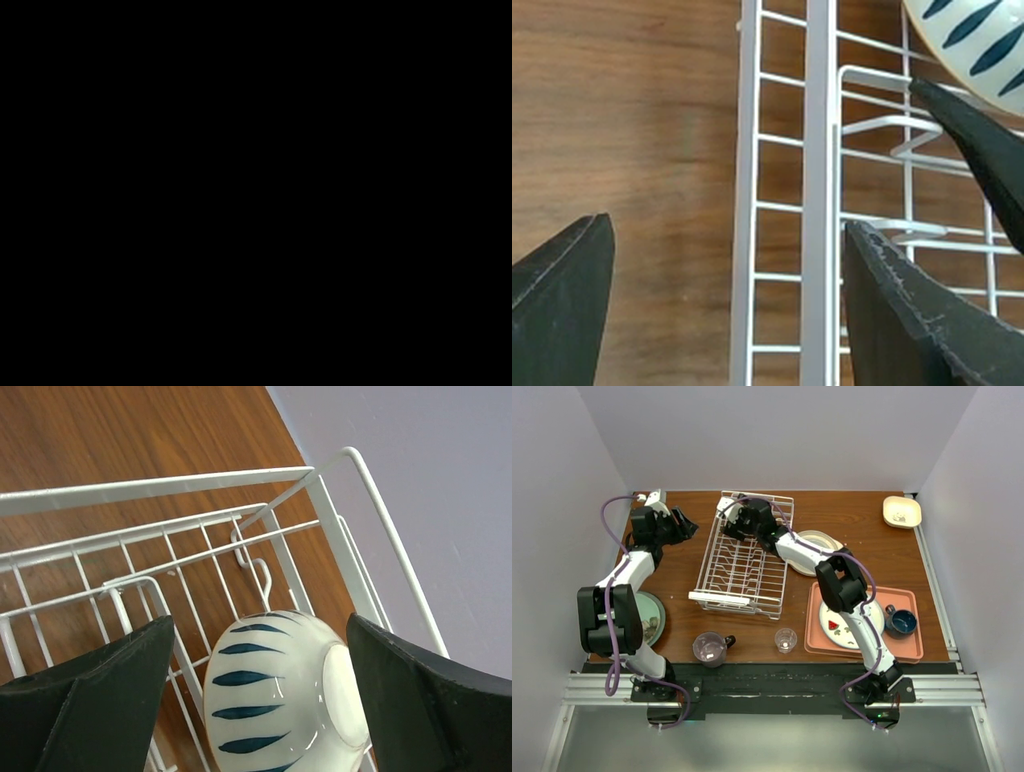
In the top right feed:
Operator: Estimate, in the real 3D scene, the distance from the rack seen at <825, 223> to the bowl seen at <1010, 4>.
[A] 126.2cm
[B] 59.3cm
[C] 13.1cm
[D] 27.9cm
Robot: C
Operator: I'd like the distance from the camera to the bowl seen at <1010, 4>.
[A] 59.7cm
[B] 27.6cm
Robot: B
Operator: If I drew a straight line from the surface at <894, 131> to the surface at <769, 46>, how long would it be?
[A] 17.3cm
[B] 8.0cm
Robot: B
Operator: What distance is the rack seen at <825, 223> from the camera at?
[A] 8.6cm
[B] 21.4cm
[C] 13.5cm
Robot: B
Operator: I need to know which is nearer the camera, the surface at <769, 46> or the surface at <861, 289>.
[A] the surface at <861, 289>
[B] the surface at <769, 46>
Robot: A
